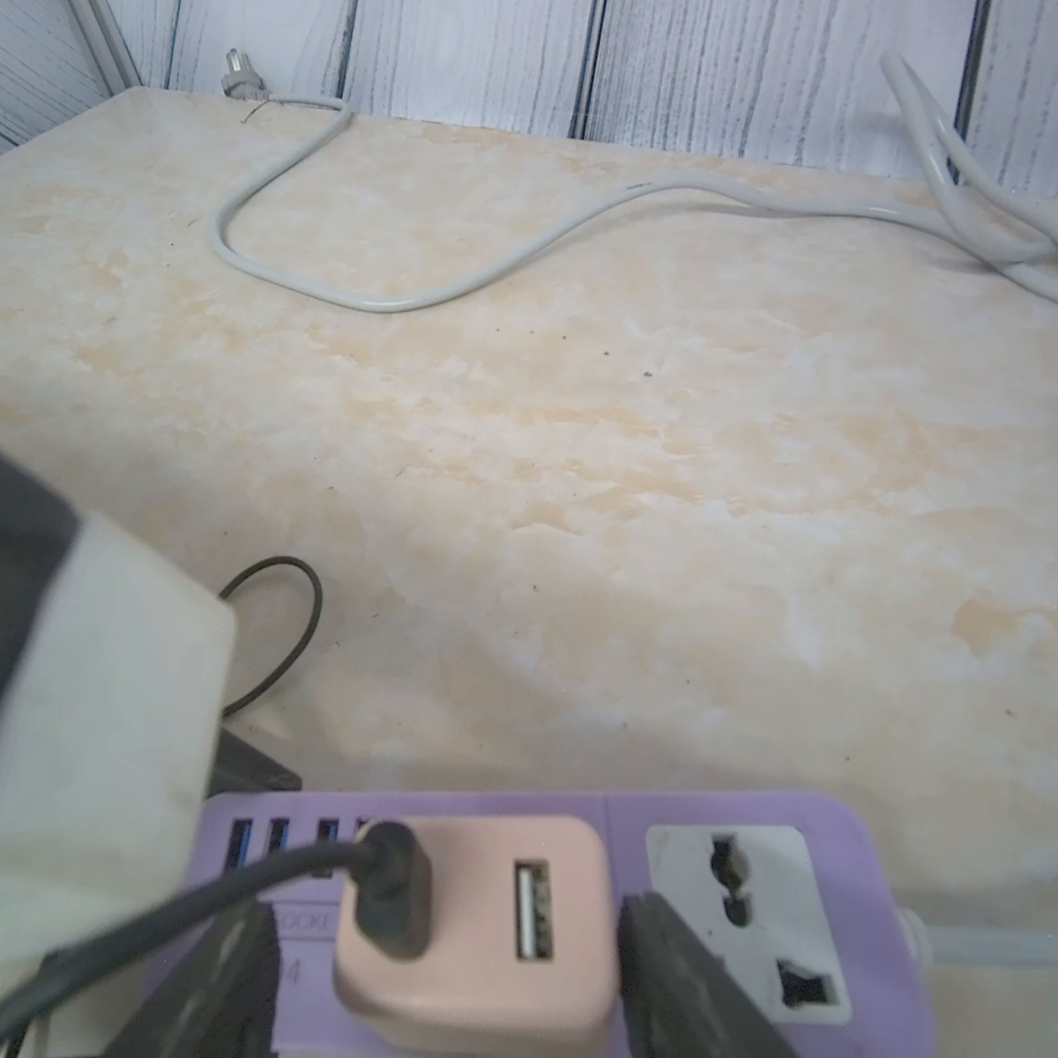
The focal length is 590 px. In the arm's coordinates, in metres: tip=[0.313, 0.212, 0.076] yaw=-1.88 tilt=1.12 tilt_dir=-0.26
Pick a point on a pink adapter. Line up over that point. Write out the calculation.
Pink adapter: pixel (478, 999)
Spot straight below the gripper: (449, 893)
Offset right in the image: about 0.006 m
Offset up in the image: about -0.014 m
Image right, in the arm's axes = (cos(yaw), sin(yaw)) = (cos(-1.88), sin(-1.88)) = (-0.304, -0.953)
Image up, in the arm's axes = (-sin(yaw), cos(yaw)) = (0.953, -0.304)
Move = offset right * image right + offset up * image up = 0.006 * (-0.304, -0.953) + (-0.014) * (0.953, -0.304) = (-0.015, -0.001) m
Goal = tip + move = (0.313, 0.212) + (-0.015, -0.001) = (0.298, 0.211) m
Distance to move = sqrt((-0.015)^2 + (-0.001)^2) = 0.015 m
Lined up before the move (within 0.02 m)? 0.015 < 0.02, so yes
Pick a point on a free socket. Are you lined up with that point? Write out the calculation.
Free socket: pixel (744, 906)
Spot straight below the gripper: (449, 893)
Offset right in the image: about 0.052 m
Offset up in the image: about 0.001 m
Image right, in the arm's axes = (cos(yaw), sin(yaw)) = (cos(-1.88), sin(-1.88)) = (-0.304, -0.953)
Image up, in the arm's axes = (-sin(yaw), cos(yaw)) = (0.953, -0.304)
Move = offset right * image right + offset up * image up = 0.052 * (-0.304, -0.953) + 0.001 * (0.953, -0.304) = (-0.015, -0.050) m
Goal = tip + move = (0.313, 0.212) + (-0.015, -0.050) = (0.298, 0.162) m
Distance to move = sqrt((-0.015)^2 + (-0.050)^2) = 0.052 m
Lined up (within 0.02 m)? 0.052 >= 0.02, so no
